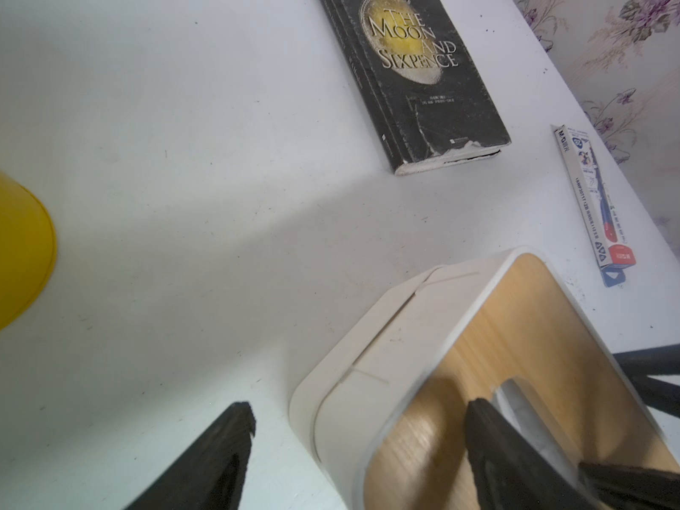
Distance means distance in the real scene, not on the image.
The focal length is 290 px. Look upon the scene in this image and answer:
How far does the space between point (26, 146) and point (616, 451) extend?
32.8 centimetres

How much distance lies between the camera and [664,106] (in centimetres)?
41.2

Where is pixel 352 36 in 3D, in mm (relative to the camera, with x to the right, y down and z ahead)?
(12, -191, 265)

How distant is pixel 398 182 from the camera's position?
0.256 metres

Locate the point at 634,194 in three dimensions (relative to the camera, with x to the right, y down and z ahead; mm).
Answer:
(447, -85, 399)

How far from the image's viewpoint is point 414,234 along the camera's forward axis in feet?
0.801

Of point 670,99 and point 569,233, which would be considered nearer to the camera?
point 569,233

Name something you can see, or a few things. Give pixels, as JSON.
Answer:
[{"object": "tissue box", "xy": [355, 353]}]

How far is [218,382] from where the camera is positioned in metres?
0.170

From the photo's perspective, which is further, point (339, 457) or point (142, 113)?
point (142, 113)

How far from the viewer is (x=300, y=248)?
20.8 centimetres

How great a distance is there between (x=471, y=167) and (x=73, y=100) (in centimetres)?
32.3

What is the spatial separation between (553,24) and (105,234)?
722 millimetres

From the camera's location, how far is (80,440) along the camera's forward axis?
147mm

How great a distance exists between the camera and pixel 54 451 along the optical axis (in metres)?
0.143

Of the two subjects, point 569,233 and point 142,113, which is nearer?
point 142,113

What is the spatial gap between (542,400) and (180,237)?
0.672 feet

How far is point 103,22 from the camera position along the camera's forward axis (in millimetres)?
211
